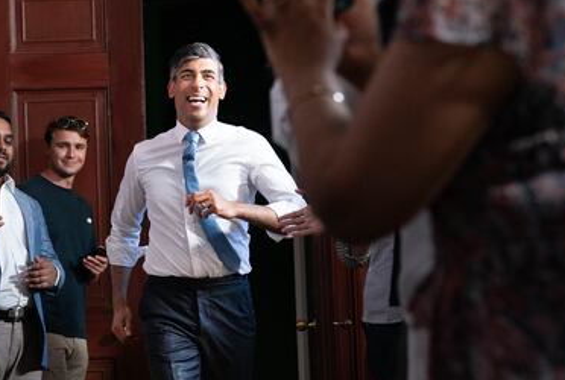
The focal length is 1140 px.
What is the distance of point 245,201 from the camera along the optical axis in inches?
155

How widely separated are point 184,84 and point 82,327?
0.96 metres

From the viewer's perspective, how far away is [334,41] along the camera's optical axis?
46.8 inches

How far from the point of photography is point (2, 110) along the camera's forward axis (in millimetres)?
4310

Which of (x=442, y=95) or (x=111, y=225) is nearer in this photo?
(x=442, y=95)

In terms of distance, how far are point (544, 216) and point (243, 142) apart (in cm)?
298

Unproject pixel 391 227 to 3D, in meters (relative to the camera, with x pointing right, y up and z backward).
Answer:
(0.10, -0.03, -1.07)

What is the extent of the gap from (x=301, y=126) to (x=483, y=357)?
0.29 metres

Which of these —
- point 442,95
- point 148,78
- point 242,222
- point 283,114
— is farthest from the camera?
point 148,78

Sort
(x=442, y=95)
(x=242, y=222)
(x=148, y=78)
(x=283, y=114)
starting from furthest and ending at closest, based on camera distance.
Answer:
(x=148, y=78), (x=242, y=222), (x=283, y=114), (x=442, y=95)

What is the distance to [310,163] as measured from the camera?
1114 mm

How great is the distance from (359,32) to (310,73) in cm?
10

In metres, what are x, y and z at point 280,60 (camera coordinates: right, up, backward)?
(0.00, 0.13, -1.19)

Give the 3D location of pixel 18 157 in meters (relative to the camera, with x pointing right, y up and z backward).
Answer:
(-1.01, 0.13, -4.31)

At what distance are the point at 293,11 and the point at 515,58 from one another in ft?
0.92

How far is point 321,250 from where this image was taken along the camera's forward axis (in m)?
4.04

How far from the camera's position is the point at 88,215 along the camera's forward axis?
423 cm

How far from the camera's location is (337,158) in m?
1.08

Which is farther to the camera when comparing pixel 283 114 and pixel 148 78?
pixel 148 78

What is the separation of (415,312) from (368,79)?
26 cm

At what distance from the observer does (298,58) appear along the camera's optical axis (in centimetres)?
118

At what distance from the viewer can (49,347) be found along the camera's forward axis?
402 cm

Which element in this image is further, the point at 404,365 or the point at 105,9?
the point at 105,9
